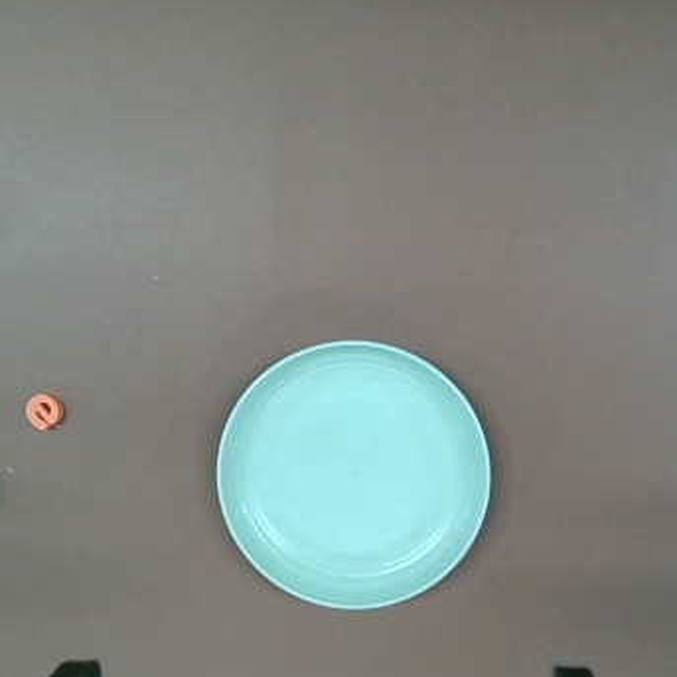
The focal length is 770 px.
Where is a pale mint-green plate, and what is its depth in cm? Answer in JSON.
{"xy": [354, 451], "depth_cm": 57.0}
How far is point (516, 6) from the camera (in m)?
0.532
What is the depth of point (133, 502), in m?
0.587
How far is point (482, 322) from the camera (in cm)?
55.9
